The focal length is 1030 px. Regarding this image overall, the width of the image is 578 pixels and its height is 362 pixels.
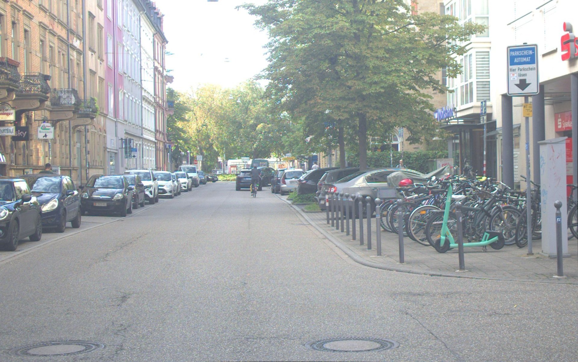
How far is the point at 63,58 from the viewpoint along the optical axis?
164 ft

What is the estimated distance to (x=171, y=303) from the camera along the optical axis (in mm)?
11538

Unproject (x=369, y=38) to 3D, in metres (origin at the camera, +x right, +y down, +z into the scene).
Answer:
(2.93, -4.90, 36.80)

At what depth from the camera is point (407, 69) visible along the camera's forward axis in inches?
1372

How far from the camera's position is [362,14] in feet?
114

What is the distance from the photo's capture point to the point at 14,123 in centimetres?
4006

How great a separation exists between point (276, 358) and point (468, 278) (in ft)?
20.5

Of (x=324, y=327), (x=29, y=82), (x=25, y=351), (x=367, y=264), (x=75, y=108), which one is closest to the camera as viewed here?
(x=25, y=351)

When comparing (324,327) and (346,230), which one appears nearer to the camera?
(324,327)

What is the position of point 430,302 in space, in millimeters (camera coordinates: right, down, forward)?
(1542, 1335, 11073)

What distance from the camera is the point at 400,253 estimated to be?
56.3 ft

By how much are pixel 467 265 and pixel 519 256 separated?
4.04 feet

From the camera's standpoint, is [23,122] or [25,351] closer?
[25,351]

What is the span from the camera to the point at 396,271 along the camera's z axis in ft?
48.8

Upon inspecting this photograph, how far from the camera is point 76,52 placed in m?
53.6

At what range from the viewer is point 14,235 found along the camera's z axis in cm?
1984

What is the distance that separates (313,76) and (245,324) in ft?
81.3

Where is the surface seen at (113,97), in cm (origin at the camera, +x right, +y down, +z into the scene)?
(-1128, -515, 6696)

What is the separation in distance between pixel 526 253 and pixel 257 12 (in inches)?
885

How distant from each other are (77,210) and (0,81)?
1061 cm

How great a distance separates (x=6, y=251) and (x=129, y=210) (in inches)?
655

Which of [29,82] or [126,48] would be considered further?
[126,48]

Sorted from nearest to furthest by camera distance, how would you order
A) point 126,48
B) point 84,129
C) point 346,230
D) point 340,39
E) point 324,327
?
point 324,327, point 346,230, point 340,39, point 84,129, point 126,48
